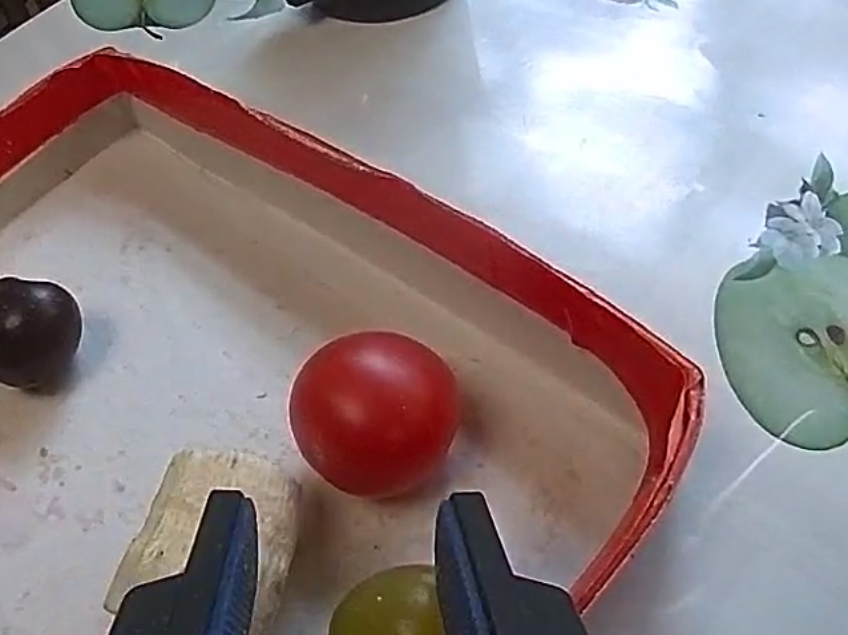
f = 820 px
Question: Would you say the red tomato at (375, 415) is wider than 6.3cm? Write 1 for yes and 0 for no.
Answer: 0

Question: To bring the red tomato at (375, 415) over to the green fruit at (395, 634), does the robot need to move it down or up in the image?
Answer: down

